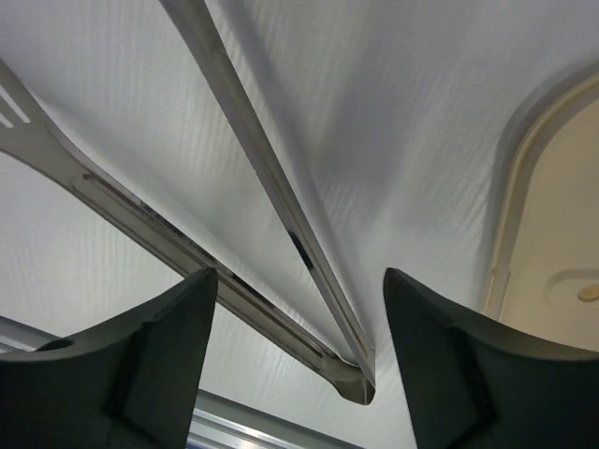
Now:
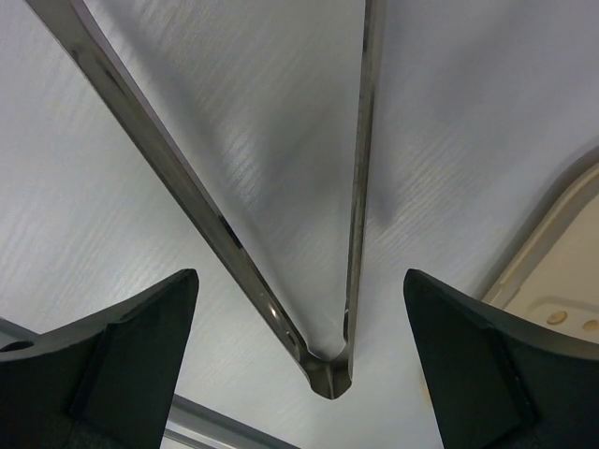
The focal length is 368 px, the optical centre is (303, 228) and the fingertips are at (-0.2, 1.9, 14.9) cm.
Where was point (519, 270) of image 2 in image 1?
[503, 251]
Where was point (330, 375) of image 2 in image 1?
[365, 383]
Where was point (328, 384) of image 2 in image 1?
[363, 391]
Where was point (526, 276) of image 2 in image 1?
[510, 257]
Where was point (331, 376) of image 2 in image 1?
[366, 384]
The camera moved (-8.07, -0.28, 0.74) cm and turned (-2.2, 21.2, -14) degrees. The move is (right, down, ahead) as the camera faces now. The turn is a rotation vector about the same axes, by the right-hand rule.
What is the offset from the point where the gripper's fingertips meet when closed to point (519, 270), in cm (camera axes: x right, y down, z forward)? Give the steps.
In image 1: (503, 251)
Lens distortion: small
Without the rotation = (503, 251) rotated by (2.2, -21.2, 14) degrees = (343, 262)
Shift in x = 343 - 519 = -176 px
Pixels from centre = 343 - 303 = 40 px
Depth = (focal length * move right - pixels from centre * move ahead) / shift = (368 * (-8.07) - 40 * 0.74) / (-176) = (-2969.76 - 29.6) / (-176) = -2999.36 / (-176) = 17.0 cm
Right of the camera = (x - centre x) * depth / focal length = (519 - 303) * 17.0 / 368 = 10.0 cm
Down from the camera = (y - centre y) * depth / focal length = (270 - 228) * 17.0 / 368 = 1.9 cm
From the fingertips = (right, down, depth) - fingertips = (10.0, 1.9, 17.0) - (-0.2, 1.9, 14.9) = (10.2, 0.0, 2.1) cm
Would the fingertips close on that exact spot? no
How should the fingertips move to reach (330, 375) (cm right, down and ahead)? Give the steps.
In image 1: (365, 383)
Lens distortion: small
Without the rotation = (365, 383) rotated by (2.2, -21.2, 14) degrees = (190, 364)
Shift in x = 190 - 330 = -140 px
Pixels from centre = 190 - 303 = -113 px
Depth = (focal length * move right - pixels from centre * move ahead) / shift = (368 * (-8.07) - (-113) * 0.74) / (-140) = (-2969.76 - (-83.62)) / (-140) = -2886.14 / (-140) = 20.6 cm
Right of the camera = (x - centre x) * depth / focal length = (330 - 303) * 20.6 / 368 = 1.5 cm
Down from the camera = (y - centre y) * depth / focal length = (375 - 228) * 20.6 / 368 = 8.2 cm
From the fingertips = (right, down, depth) - fingertips = (1.5, 8.2, 20.6) - (-0.2, 1.9, 14.9) = (1.7, 6.3, 5.7) cm
Would the fingertips close on that exact spot? no
